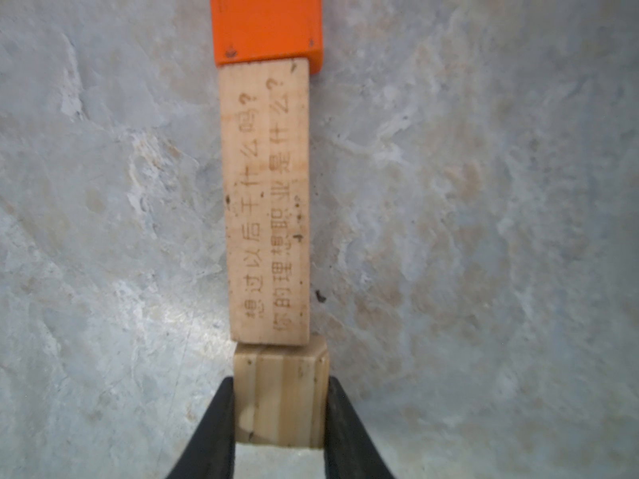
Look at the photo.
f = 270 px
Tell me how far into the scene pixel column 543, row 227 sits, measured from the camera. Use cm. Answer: 9.4 centimetres, roughly.
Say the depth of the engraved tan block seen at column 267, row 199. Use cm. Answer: The engraved tan block seen at column 267, row 199 sits about 7.6 centimetres away.
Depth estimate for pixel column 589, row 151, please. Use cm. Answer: I'd estimate 9.1 centimetres.
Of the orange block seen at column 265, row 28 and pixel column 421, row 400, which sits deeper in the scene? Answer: Pixel column 421, row 400 is further.
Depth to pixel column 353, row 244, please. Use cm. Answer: Somewhere near 9.3 centimetres.
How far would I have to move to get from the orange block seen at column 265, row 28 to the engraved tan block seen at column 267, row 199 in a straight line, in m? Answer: Approximately 0.042 metres.
